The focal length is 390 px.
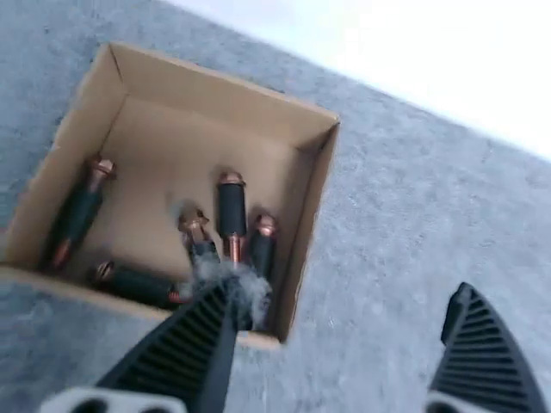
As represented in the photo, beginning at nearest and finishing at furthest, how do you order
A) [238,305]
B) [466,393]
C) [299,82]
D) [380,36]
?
[466,393], [238,305], [380,36], [299,82]

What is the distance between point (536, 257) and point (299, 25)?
0.252 m

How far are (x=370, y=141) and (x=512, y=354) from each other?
23.6cm

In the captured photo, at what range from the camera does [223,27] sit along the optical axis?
0.312 m

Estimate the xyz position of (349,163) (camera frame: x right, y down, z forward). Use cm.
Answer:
(4.9, -3.3, 29.8)

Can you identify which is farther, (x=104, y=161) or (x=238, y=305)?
(x=104, y=161)

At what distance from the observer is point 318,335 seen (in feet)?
0.844

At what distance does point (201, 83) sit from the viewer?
24.6cm

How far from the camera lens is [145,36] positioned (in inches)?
11.71

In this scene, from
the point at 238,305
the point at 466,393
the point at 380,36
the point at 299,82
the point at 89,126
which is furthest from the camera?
the point at 299,82

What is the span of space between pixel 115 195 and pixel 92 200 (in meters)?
0.020

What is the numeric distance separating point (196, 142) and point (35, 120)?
0.354ft

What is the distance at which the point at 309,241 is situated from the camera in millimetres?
223

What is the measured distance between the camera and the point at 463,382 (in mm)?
83

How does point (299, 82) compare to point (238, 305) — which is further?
point (299, 82)

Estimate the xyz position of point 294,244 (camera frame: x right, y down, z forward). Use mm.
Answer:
(6, 26, 264)

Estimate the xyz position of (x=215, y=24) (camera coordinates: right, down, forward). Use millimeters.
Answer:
(-56, -146, 312)

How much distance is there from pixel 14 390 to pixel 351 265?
0.717 ft

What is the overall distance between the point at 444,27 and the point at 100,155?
236 millimetres

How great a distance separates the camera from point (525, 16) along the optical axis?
222 millimetres

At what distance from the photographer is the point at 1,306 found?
23.0 cm

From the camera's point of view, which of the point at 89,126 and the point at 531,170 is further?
the point at 531,170

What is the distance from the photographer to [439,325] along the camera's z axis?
272 millimetres
